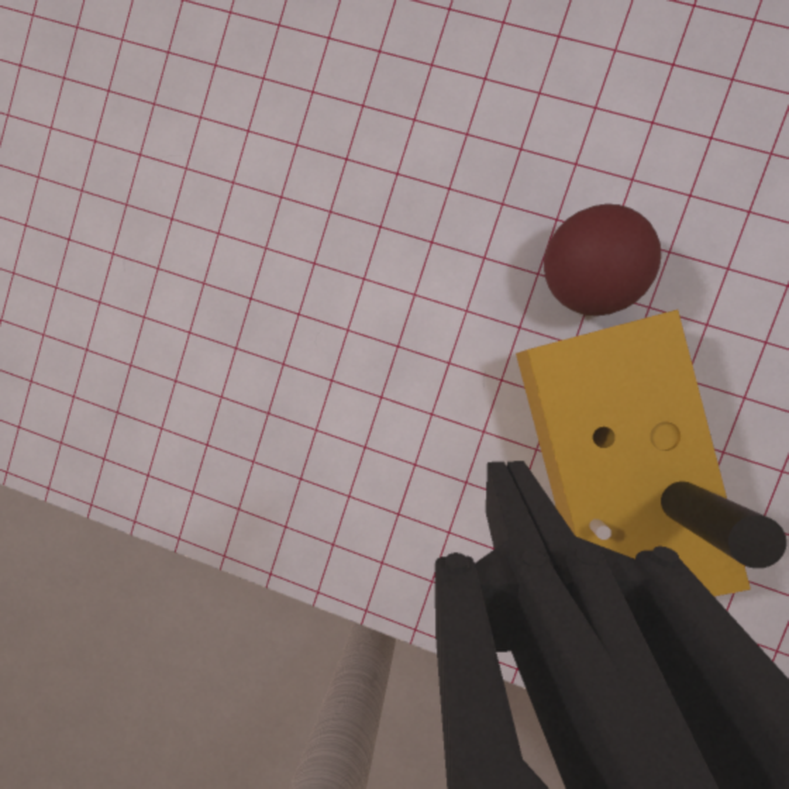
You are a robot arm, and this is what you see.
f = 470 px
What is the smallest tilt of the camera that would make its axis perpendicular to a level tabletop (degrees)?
Roughly 7 degrees

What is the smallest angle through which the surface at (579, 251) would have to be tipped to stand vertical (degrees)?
Roughly 54 degrees

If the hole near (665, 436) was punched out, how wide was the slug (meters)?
Roughly 0.017 meters

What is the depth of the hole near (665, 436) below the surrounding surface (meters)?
Roughly 0.003 meters

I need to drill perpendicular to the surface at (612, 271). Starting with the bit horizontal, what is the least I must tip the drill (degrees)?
Roughly 67 degrees

